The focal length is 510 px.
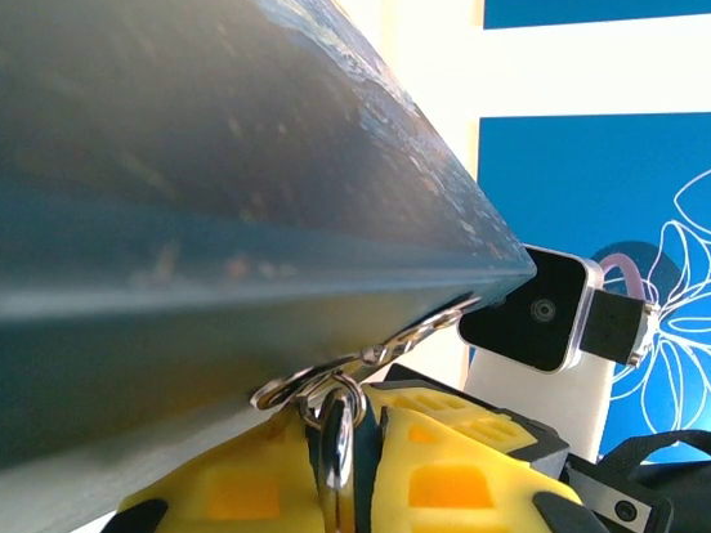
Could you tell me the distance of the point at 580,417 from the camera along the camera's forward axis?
182 millimetres

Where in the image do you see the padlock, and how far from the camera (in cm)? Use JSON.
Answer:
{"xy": [339, 458], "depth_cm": 7.2}

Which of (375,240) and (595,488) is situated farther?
(595,488)

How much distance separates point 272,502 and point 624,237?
2.130ft

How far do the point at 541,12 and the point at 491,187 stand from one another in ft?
0.740

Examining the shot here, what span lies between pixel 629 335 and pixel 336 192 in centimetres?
14.4

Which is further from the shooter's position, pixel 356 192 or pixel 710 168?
pixel 710 168

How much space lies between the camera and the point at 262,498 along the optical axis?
6.4 cm

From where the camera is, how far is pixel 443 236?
100 millimetres

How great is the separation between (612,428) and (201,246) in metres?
0.699

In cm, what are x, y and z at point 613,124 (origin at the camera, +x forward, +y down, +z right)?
(61.2, -17.2, 31.2)

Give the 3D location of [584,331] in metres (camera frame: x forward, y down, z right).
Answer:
(0.182, 0.023, 0.081)

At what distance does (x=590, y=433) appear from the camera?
182 mm

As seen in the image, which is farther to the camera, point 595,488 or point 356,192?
point 595,488

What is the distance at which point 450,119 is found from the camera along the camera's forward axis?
2.166 feet

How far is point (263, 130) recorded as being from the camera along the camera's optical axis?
0.213 ft

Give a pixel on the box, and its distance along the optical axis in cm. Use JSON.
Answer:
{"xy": [187, 201], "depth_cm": 4.7}

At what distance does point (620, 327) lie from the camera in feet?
0.578

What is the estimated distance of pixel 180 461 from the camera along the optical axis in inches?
3.17
